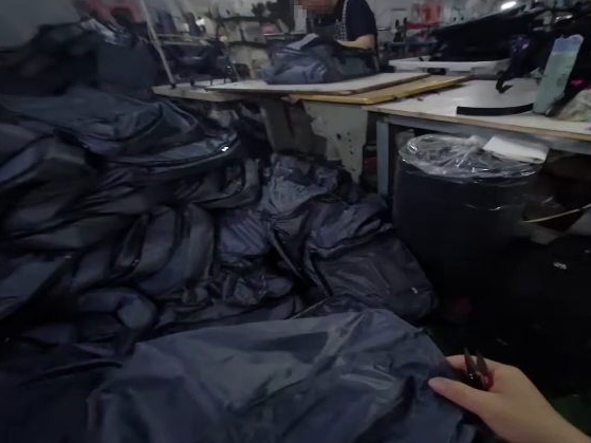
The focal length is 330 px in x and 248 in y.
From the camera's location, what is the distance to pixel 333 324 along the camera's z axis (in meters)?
0.399

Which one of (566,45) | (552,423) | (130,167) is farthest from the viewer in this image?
(130,167)

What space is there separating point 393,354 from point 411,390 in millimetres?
52

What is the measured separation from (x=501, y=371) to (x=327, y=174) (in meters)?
1.256

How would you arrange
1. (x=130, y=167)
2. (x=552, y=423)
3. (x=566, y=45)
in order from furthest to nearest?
(x=130, y=167) → (x=566, y=45) → (x=552, y=423)

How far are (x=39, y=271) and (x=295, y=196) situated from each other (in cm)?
81.3

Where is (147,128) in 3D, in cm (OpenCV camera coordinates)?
(-44.0, -37.3, 124.8)

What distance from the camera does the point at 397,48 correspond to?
5875 mm

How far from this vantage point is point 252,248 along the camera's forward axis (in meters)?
1.176

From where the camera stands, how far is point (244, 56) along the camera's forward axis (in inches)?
70.38

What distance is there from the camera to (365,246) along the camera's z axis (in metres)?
1.112

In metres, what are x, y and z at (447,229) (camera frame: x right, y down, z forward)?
(0.450, 0.027, 0.924)

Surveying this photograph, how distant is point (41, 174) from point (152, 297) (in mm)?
524

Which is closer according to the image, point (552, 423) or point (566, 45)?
point (552, 423)

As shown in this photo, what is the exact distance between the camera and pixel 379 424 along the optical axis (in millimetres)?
254

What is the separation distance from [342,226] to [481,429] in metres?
0.946

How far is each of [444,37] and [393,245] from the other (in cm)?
178.1

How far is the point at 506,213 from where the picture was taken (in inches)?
30.74

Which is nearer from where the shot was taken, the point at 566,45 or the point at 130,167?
the point at 566,45

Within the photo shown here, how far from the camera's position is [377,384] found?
28.8cm

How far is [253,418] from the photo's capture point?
0.274m

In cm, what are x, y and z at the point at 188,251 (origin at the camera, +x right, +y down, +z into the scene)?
(-32.6, 13.5, 116.3)
